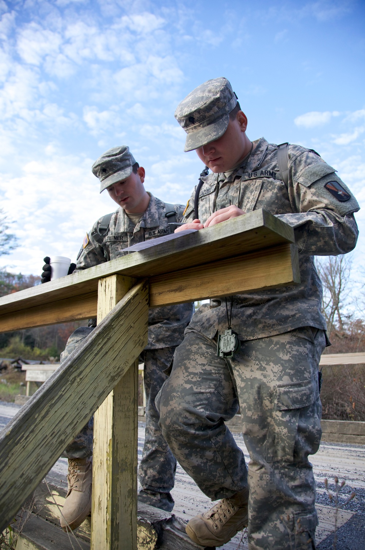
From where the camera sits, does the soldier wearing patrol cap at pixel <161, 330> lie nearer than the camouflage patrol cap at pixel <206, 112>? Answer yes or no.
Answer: No
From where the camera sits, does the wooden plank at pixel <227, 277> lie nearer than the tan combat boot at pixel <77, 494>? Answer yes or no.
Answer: Yes
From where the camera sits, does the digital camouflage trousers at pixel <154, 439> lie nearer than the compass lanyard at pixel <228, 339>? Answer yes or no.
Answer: No
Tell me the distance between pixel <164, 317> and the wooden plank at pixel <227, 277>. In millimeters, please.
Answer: 995 mm
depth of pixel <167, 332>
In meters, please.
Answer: 2.574 m
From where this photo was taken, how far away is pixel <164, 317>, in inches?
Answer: 103.0 in
